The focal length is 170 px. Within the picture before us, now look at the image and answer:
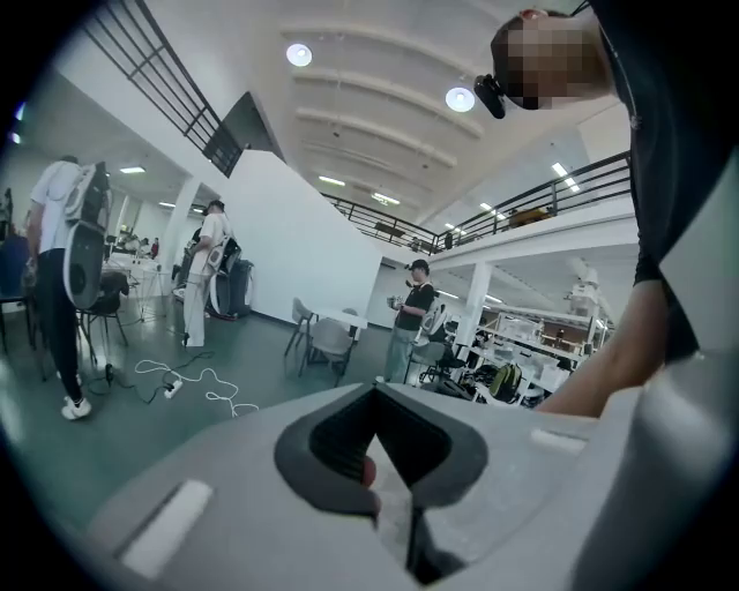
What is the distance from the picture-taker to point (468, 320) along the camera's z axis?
288.8cm

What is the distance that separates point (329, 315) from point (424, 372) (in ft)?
6.270

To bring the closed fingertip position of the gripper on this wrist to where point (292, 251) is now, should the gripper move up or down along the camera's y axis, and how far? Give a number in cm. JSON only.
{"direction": "up", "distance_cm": 94.5}

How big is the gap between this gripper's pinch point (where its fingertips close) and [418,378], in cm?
300.9

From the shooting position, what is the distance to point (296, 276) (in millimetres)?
3171

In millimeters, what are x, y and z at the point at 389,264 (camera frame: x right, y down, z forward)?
(611, -1053, 5503)

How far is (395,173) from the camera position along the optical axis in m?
5.378

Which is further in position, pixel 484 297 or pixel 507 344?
pixel 484 297

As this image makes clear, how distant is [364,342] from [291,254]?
2.363m

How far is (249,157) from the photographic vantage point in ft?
8.895

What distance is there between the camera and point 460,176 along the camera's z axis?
4075 mm

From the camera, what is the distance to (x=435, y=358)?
2.282 meters

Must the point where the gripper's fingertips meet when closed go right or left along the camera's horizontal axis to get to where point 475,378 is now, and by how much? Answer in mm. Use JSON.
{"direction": "right", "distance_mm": 1615}

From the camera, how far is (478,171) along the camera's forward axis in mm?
3351

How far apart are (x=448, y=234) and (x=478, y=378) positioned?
13.118ft

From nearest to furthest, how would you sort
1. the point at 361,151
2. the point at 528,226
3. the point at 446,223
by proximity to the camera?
the point at 528,226, the point at 361,151, the point at 446,223

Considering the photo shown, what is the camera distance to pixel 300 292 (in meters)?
3.218

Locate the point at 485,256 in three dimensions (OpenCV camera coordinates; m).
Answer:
(2.062, -0.738, 2.770)

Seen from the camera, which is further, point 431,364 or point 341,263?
point 341,263

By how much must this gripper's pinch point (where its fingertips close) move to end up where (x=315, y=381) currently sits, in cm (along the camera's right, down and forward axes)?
(-62.6, 89.4, 170.9)

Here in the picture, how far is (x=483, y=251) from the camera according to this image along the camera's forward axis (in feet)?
9.307

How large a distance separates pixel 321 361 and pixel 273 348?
2.322ft

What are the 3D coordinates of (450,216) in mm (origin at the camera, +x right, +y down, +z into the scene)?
(3238, -3291, 6324)

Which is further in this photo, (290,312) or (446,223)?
(446,223)

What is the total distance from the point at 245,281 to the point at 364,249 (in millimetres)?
2266

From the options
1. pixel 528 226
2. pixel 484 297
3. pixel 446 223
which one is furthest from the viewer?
pixel 446 223

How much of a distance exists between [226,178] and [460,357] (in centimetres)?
594.3
